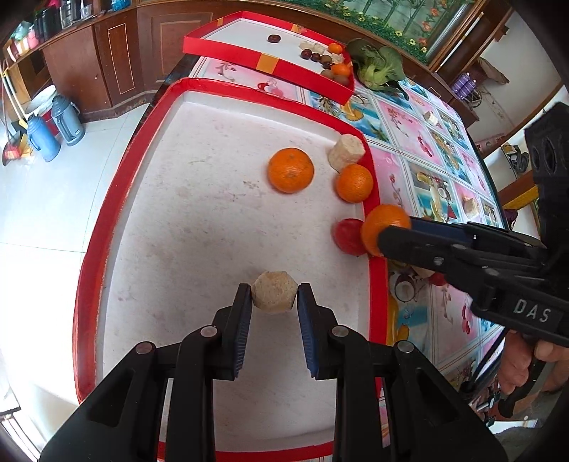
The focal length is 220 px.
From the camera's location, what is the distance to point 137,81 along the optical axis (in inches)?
35.65

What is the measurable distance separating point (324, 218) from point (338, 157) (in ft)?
0.21

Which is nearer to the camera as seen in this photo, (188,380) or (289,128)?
(188,380)

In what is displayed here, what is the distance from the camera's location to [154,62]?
0.85 meters

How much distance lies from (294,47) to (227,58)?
0.551 feet

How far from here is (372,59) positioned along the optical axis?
0.890 ft

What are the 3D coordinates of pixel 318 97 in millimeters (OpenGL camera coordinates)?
(65, 194, -265)

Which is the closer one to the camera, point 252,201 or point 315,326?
point 315,326

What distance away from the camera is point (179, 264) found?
13.7 cm

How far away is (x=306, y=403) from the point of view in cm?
12.8

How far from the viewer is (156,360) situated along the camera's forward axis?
0.207 ft

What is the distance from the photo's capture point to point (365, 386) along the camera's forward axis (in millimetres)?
49

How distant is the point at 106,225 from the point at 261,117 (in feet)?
0.58

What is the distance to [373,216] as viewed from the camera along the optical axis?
125 mm

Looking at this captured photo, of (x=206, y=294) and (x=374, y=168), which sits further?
(x=374, y=168)

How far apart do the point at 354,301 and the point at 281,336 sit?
6.9 cm

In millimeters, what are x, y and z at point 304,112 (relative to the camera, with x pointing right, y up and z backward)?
(32, 124, -201)
